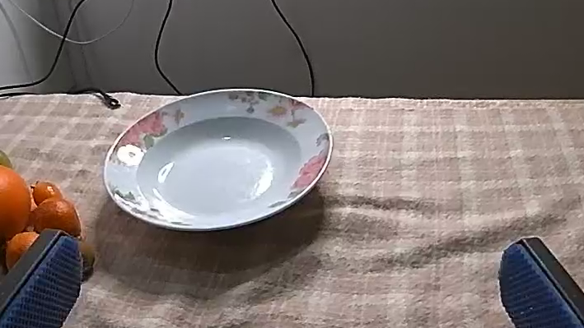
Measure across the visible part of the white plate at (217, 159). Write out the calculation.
Actual size: about 18.3 cm
Edge pixels: (104, 174), (331, 145)
Apparent size = sqrt((331 - 104)^2 + (174 - 145)^2) = 229 px
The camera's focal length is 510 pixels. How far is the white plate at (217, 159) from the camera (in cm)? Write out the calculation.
Depth = focal length * actual size / apparent size = 510 * 18.3 / 229 = 40.8 cm
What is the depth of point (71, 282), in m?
0.101
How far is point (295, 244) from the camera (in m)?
0.349
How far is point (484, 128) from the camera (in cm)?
45.0
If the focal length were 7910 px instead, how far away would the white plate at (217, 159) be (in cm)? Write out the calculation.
Depth = focal length * actual size / apparent size = 7910 * 18.3 / 229 = 632.1 cm
